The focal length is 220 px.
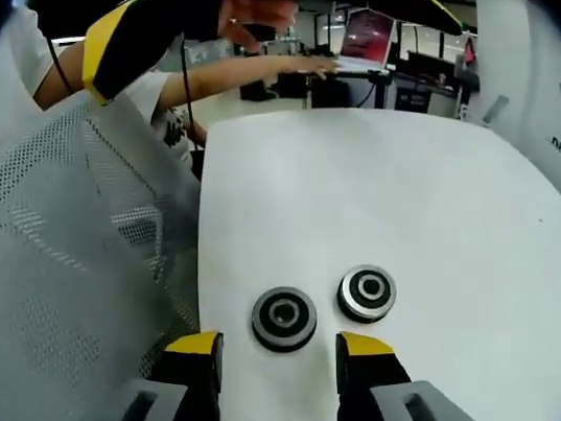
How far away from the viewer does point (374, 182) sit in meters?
0.263

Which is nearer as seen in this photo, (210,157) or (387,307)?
(387,307)

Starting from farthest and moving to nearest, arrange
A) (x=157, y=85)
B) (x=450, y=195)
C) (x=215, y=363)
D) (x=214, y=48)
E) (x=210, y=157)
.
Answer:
(x=214, y=48) → (x=157, y=85) → (x=210, y=157) → (x=450, y=195) → (x=215, y=363)

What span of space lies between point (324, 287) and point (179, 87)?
54.3 cm

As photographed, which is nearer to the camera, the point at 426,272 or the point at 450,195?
the point at 426,272

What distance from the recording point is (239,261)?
18.2 centimetres

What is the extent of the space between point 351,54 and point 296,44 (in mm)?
3759

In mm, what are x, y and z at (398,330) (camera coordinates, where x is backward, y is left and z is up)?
(-127, -87, -86)

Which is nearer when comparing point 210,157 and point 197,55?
point 210,157

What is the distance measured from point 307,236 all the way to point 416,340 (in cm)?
13.1

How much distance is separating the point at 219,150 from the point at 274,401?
339mm

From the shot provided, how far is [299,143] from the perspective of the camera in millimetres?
348

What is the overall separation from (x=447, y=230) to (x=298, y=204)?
17.6cm

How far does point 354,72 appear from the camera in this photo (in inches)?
18.91

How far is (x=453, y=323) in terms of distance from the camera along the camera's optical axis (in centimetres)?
12.1

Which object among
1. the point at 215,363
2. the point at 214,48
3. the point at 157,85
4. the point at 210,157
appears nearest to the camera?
the point at 215,363

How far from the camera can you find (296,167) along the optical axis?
0.290 metres

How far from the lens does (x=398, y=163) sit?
30.2 cm

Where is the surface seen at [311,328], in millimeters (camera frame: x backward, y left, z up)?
(-121, -19, -72)

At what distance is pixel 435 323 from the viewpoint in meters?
0.125

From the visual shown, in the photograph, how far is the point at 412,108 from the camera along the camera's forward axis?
1672mm

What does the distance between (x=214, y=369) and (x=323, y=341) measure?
0.082 metres

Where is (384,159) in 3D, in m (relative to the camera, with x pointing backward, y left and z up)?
(-0.309, -0.161, 0.081)
